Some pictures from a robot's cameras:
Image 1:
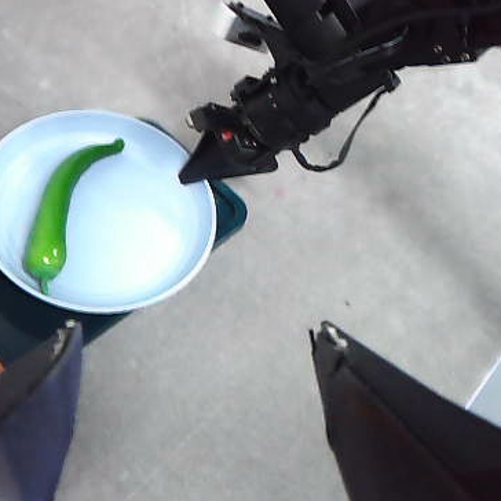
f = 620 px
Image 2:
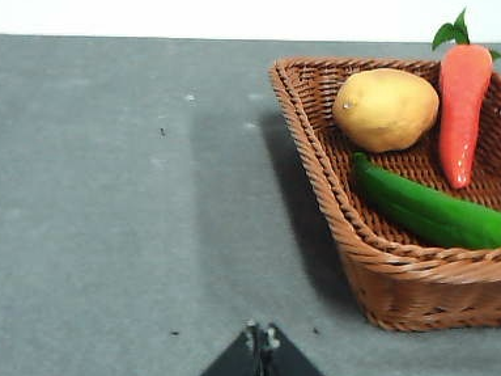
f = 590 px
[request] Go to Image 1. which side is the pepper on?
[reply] left
